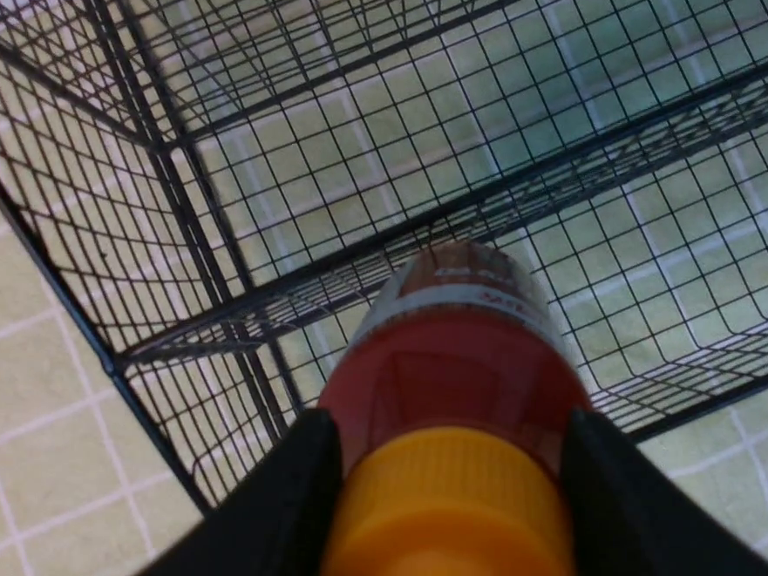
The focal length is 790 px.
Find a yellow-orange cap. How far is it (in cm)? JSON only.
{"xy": [452, 509], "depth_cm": 8.6}
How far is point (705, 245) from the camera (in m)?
0.34
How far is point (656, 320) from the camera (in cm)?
32.9
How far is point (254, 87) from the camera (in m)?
0.34
